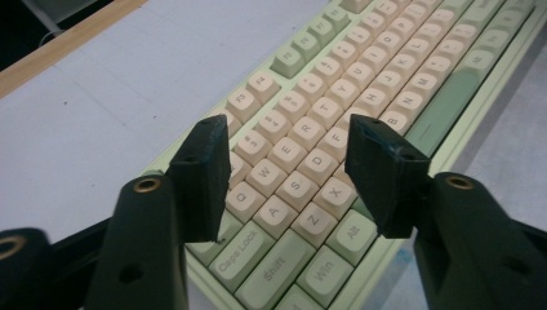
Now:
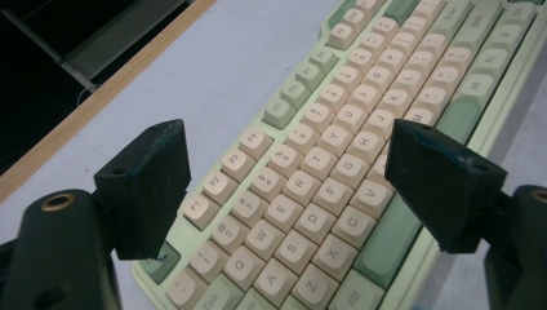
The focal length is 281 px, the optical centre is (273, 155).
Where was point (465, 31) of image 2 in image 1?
[472, 11]
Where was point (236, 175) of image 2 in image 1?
[241, 115]
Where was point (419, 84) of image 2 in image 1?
[427, 53]
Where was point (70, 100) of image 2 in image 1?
[29, 42]
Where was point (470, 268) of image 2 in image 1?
hidden
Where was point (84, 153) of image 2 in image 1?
[63, 85]
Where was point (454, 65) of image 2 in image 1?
[460, 39]
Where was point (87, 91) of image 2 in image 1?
[51, 35]
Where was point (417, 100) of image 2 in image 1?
[423, 66]
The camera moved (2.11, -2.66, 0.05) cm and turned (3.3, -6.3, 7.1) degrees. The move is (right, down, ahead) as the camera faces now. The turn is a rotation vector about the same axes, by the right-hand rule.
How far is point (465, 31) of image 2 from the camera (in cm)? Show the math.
Match in image 1: (472, 11)
Lens distortion: small
With the camera's turn undone = (472, 11) rotated by (-3.3, 6.3, -7.1) degrees = (495, -7)
Shift in y = -7 − 31 = -38 px
Pixels from centre = -7 − 155 = -162 px
Depth = (focal length × move down − pixels from centre × move ahead) ÷ shift = (281 × (-2.66) − (-162) × 0.05) ÷ (-38) = (-747.46 − (-8.1)) ÷ (-38) = -739.36 ÷ (-38) = 19.5 cm
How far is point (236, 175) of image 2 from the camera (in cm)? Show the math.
Match in image 1: (241, 115)
Lens distortion: small
With the camera's turn undone = (241, 115) rotated by (-3.3, 6.3, -7.1) degrees = (268, 134)
Shift in y = 134 − 175 = -41 px
Pixels from centre = 134 − 155 = -21 px
Depth = (focal length × move down − pixels from centre × move ahead) ÷ shift = (281 × (-2.66) − (-21) × 0.05) ÷ (-41) = (-747.46 − (-1.05)) ÷ (-41) = -746.41 ÷ (-41) = 18.2 cm
